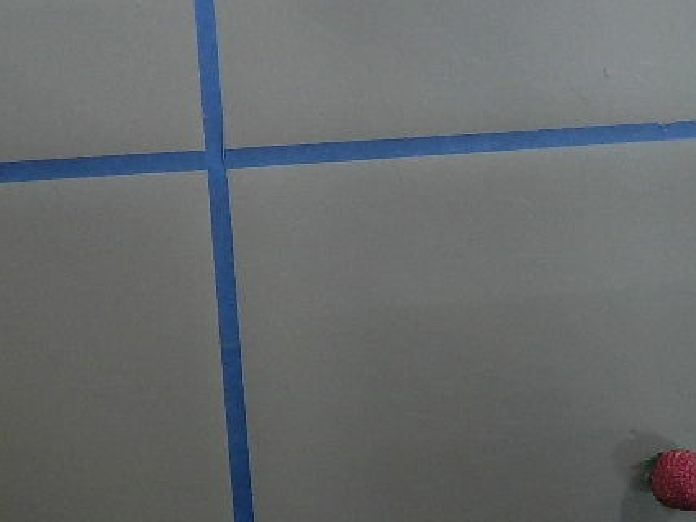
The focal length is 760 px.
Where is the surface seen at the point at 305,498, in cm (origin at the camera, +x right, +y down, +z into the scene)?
(-2.1, 11.9, 38.3)

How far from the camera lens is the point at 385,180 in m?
0.39

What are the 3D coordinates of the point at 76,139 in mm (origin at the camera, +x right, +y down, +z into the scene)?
(-131, -59, 371)

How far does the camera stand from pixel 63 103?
14.59 inches

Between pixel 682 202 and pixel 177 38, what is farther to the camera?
pixel 682 202

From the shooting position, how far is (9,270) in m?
0.37

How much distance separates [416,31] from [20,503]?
30.2 cm

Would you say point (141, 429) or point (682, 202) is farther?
point (682, 202)

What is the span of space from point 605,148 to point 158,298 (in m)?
0.24

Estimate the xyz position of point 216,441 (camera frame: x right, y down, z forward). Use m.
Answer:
(-0.065, 0.089, 0.379)

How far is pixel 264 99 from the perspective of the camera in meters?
0.38

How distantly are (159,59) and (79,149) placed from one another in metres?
0.06

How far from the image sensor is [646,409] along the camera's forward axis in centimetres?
40.0

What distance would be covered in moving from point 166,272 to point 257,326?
0.171ft

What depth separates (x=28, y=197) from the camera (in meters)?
0.37

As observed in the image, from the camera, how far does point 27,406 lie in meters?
0.37

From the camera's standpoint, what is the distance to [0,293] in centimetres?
36.9

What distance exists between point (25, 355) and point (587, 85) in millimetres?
312

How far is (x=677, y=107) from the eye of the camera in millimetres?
399
